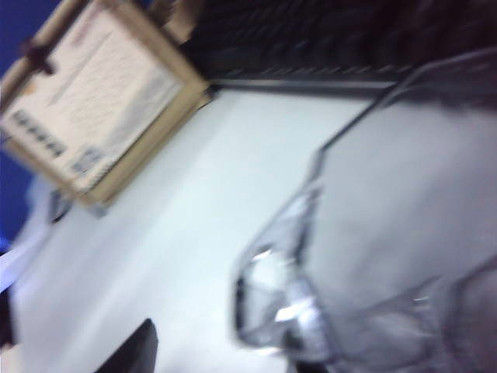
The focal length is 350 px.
Which way in the image, up or down, should the robot move the black keyboard near x=354, y=44 to put it at the beige desk calendar? down
Would the gripper fingertips undershoot the black keyboard near x=354, y=44 given a forward move of 20 cm? no
With respect to the black keyboard near x=354, y=44, where is the beige desk calendar in depth from the camera: closer or farther? farther
